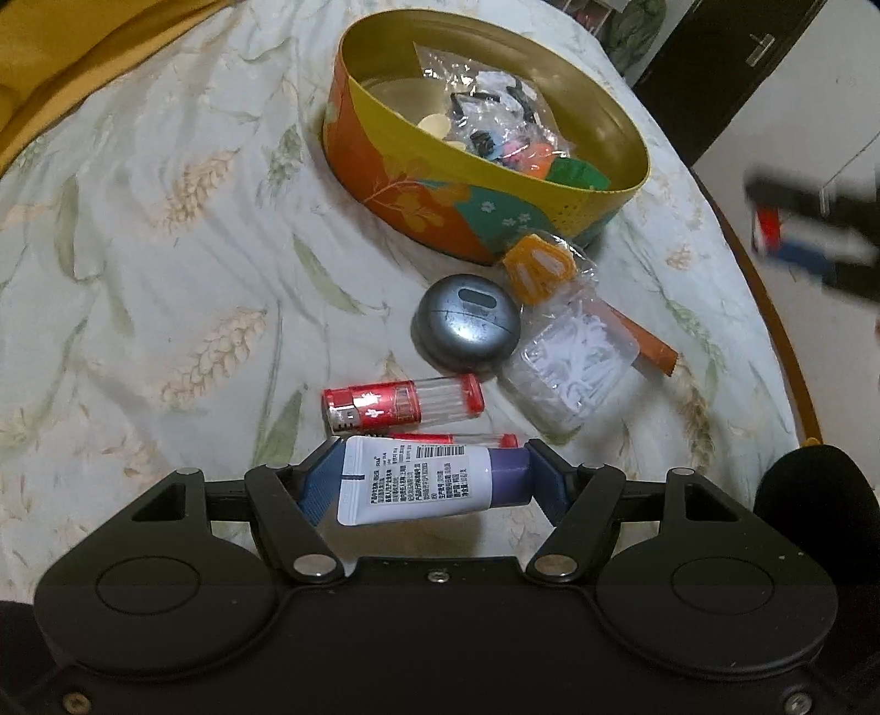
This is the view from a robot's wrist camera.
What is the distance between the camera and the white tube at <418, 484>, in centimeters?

It's about 12.7cm away.

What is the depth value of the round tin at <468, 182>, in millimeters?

The camera is 233mm from the round tin at <468, 182>.

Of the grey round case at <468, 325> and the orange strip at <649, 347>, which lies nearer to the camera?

Pretty sure it's the grey round case.

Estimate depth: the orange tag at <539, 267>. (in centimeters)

Maybe 25.3cm.

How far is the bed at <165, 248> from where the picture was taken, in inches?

That's 8.1in.

